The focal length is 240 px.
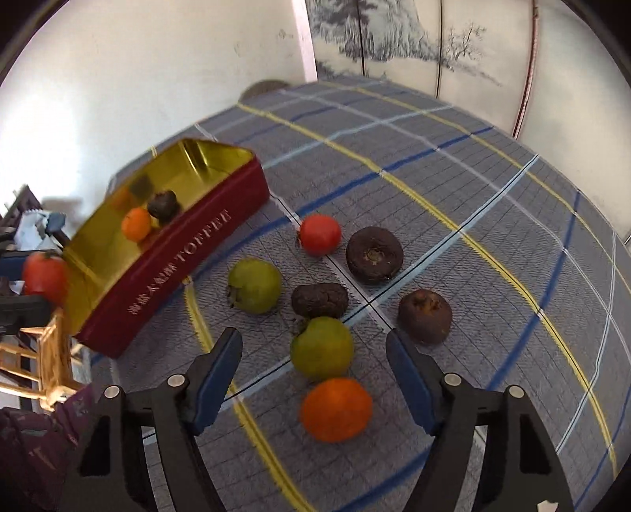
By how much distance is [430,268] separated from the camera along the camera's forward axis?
165mm

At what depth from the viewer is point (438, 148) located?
25.6cm

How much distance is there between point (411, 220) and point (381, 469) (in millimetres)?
186

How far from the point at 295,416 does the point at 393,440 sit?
0.06 meters

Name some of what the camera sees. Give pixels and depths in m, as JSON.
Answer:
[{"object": "orange", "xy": [335, 410], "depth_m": 0.097}, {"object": "tin", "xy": [178, 264], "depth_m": 0.171}, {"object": "plaid cloth", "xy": [473, 197], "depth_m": 0.202}, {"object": "green fruit", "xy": [321, 346], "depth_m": 0.113}]

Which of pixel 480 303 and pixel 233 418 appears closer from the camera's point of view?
pixel 233 418

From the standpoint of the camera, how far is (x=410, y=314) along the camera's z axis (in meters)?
0.13

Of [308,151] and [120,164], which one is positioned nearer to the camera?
[308,151]

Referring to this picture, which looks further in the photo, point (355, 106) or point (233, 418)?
point (355, 106)

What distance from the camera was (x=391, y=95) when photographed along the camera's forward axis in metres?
0.39

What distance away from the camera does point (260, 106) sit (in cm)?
40.9

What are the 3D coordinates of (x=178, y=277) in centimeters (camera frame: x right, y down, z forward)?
(-11.2, 0.8, 17.8)

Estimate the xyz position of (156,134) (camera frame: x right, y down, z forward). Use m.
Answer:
(-1.044, -0.882, 1.179)

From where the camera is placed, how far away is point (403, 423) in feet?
0.36

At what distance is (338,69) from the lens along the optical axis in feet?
3.76

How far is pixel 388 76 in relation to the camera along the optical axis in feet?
3.00

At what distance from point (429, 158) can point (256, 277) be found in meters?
0.24

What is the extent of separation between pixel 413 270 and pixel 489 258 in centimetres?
7.3
